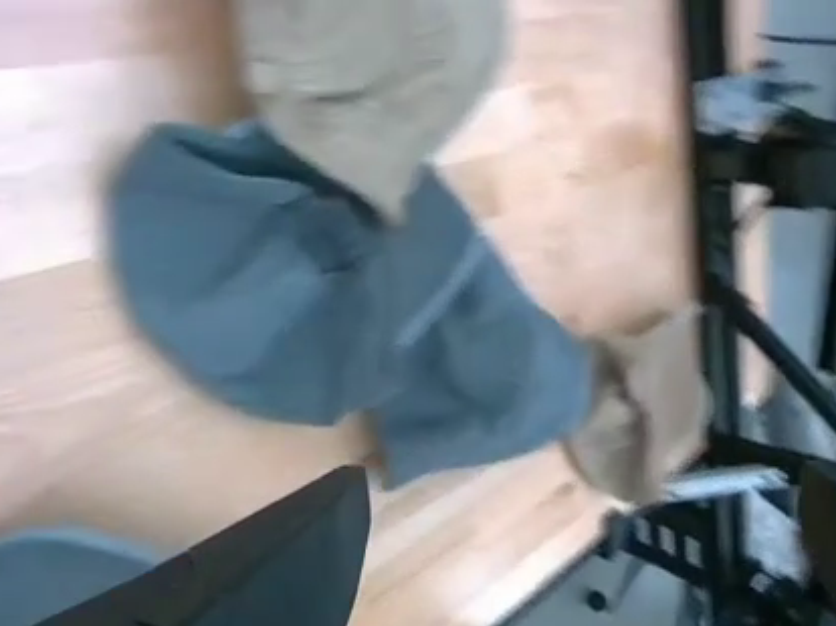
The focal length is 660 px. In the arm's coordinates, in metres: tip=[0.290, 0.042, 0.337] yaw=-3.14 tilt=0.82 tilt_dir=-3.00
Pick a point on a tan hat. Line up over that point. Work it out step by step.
Tan hat: at (370, 69)
Going straight down, the gripper lands at: (61, 296)
Offset right in the picture ≈ 0.161 m
Offset up in the picture ≈ 0.124 m
Picture right, in the arm's axes = (cos(yaw), sin(yaw)) = (cos(-3.14), sin(-3.14)) = (-1.000, -0.002)
Picture up, in the arm's axes = (-sin(yaw), cos(yaw)) = (0.002, -1.000)
Move = offset right * picture right + offset up * picture up = 0.161 * (-1.000, -0.002) + 0.124 * (0.002, -1.000) = (-0.161, -0.124) m
Goal = tip + move = (0.290, 0.042) + (-0.161, -0.124) = (0.129, -0.082) m
Distance to move = sqrt((-0.161)^2 + (-0.124)^2) = 0.203 m
Already lined up (within 0.02 m)? 0.203 >= 0.02, so no
